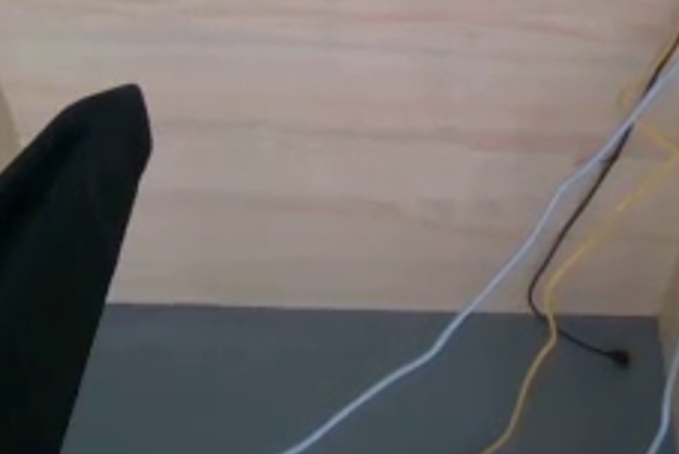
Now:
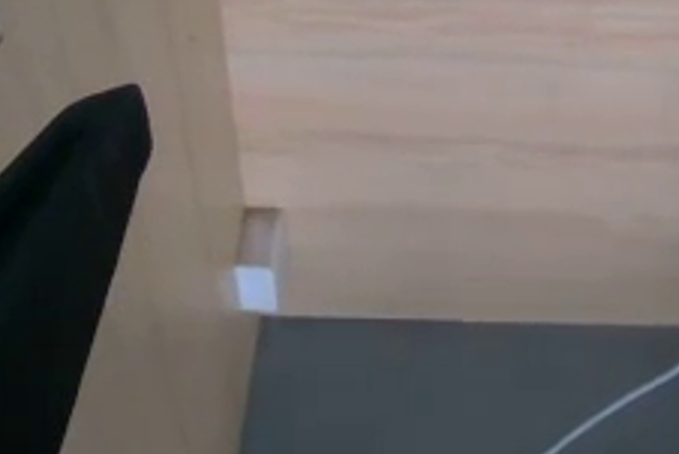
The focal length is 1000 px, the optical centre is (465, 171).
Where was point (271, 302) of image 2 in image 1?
hidden
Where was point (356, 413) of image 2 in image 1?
[157, 392]
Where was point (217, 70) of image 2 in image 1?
out of view
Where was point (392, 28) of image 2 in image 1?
[134, 7]
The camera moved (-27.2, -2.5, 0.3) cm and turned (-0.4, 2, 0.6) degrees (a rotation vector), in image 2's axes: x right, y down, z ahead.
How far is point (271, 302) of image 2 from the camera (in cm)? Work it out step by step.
Same point in image 1: hidden, so can't triangulate
Estimated depth: about 109.8 cm
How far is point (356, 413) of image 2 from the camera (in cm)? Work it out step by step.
Same point in image 1: (157, 392)
Lens distortion: small
Corrected for the turn = (157, 392) rotated by (0.4, -2, -0.6) degrees = (121, 391)
Parallax in x = 121 - 356 = -235 px
Pixels from centre = 121 - 465 = -344 px
Depth = (focal length * move right - pixels from centre * move ahead) / parallax = (1000 * (-27.2) - (-344) * 0.3) / (-235) = (-27200 - (-103.2)) / (-235) = -27096.8 / (-235) = 115.3 cm
